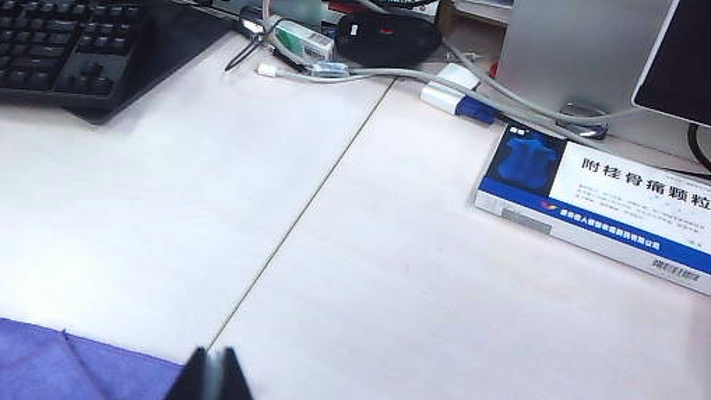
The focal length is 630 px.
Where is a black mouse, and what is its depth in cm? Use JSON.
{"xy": [370, 39], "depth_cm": 67.3}
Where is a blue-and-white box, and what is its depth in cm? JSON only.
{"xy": [637, 214], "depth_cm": 51.4}
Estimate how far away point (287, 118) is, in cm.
64.6
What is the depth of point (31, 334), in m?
0.475
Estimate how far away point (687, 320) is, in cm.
46.8
